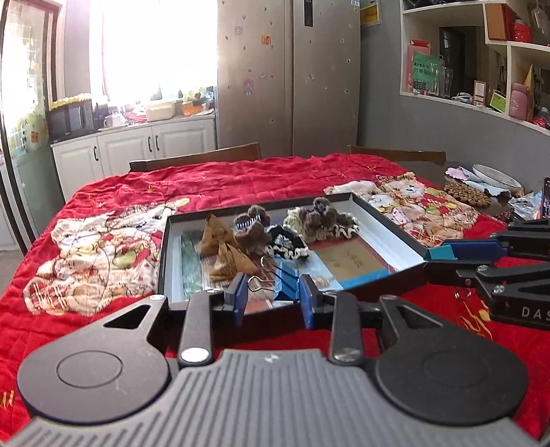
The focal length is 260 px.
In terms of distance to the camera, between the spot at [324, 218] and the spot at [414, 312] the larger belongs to the spot at [324, 218].
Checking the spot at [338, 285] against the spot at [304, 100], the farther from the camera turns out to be the spot at [304, 100].
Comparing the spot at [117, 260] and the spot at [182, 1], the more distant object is the spot at [182, 1].
